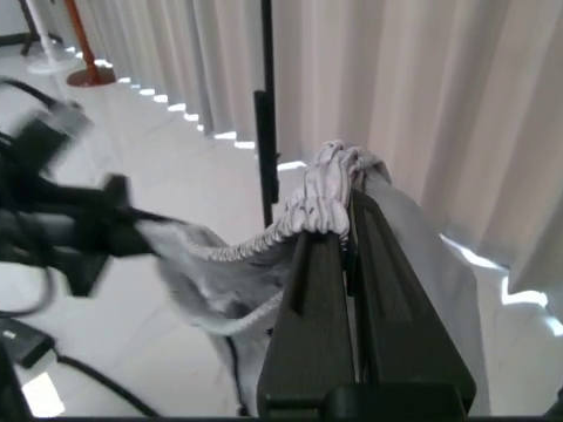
[request] For this photo, is the point at (77, 73) or the point at (189, 157) closer to the camera?
1) the point at (77, 73) 2) the point at (189, 157)
[reply] 2)
[request] The point at (21, 63) nearer to the lens than the point at (436, 217)?
1) No 2) Yes
[reply] 1)
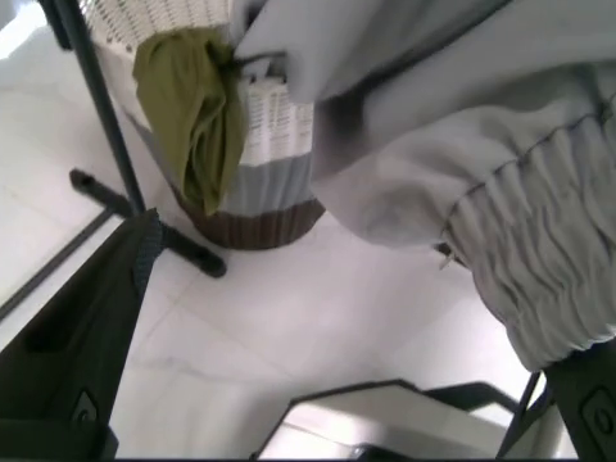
[request] For this photo, is the point at (229, 149) or the point at (415, 329) closer to the camera?
1) the point at (229, 149) 2) the point at (415, 329)
[reply] 1)
[request] The point at (202, 205) nearer to the lens than the point at (272, 300)?
1) Yes 2) No
[reply] 1)
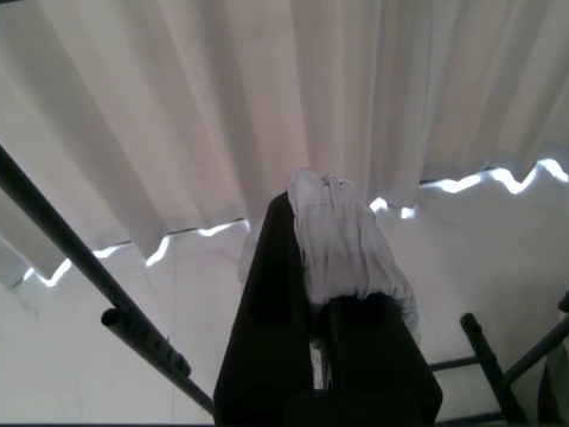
[request] For this photo, is the point at (142, 160) or the point at (208, 252) closer to the camera?
1) the point at (142, 160) 2) the point at (208, 252)
[reply] 1)
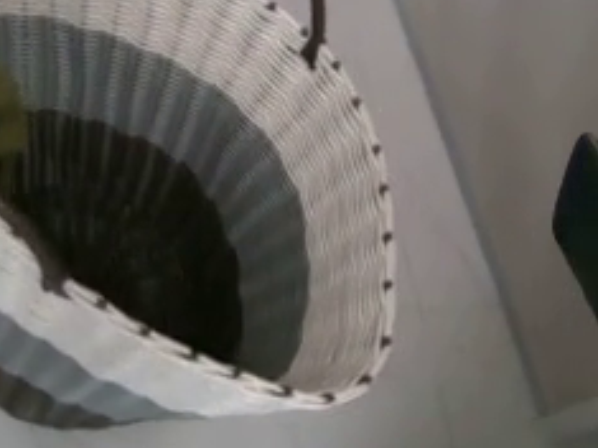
[request] For this photo, is the point at (385, 34) or the point at (189, 179) closer to the camera?
1) the point at (385, 34) 2) the point at (189, 179)
[reply] 2)
